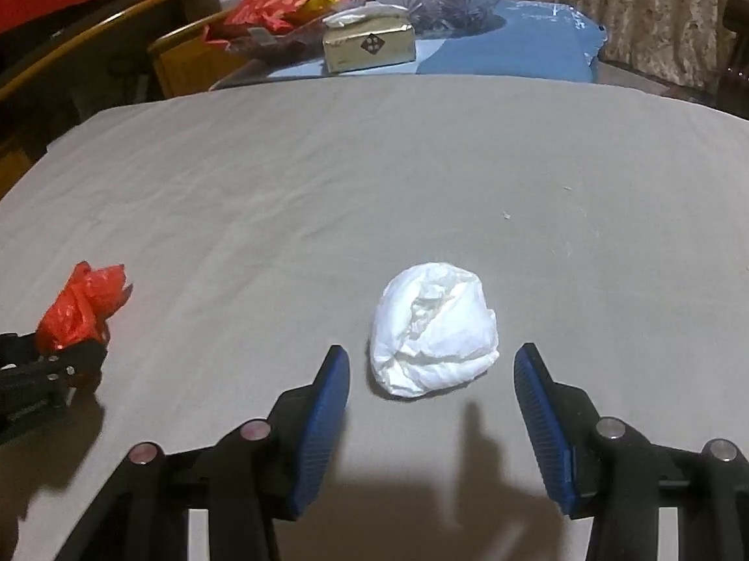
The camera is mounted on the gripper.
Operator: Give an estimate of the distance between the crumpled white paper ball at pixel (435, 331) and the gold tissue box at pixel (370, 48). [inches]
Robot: 16.9 inches
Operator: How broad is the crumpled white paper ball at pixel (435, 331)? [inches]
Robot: 2.2 inches
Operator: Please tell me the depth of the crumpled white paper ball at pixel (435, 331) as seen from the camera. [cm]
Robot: 15.9 centimeters
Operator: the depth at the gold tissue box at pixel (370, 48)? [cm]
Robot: 46.3 centimeters
